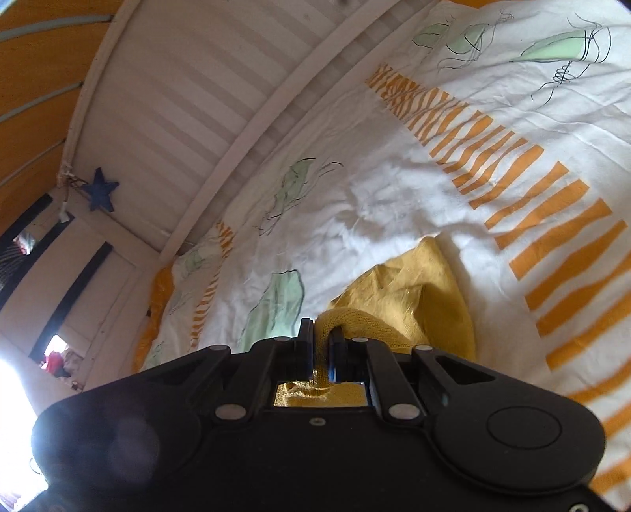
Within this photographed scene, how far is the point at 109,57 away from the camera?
0.75 metres

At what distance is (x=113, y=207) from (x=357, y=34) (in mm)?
1317

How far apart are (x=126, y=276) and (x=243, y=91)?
98.2cm

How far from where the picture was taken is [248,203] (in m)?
1.07

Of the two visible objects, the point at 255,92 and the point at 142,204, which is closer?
the point at 255,92

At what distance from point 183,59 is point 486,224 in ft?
3.70

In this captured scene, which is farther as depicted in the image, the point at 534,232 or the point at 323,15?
the point at 323,15

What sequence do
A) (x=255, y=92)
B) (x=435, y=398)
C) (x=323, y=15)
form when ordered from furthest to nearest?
(x=255, y=92) → (x=323, y=15) → (x=435, y=398)

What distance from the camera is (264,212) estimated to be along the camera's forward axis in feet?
3.18

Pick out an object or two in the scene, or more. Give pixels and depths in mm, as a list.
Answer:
- blue star (101, 189): 1113 mm

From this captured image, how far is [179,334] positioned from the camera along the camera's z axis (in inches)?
33.38

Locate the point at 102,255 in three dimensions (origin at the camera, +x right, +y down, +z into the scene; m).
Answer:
(-1.036, -0.011, 1.129)

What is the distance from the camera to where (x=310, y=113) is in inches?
36.60

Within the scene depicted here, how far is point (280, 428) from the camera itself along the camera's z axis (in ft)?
0.17

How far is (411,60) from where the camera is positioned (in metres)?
0.63

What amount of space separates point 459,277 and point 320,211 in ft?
1.21

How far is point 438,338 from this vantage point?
20.2 cm

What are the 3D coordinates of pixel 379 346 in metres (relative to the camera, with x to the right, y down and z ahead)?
(0.020, 0.029, 0.093)
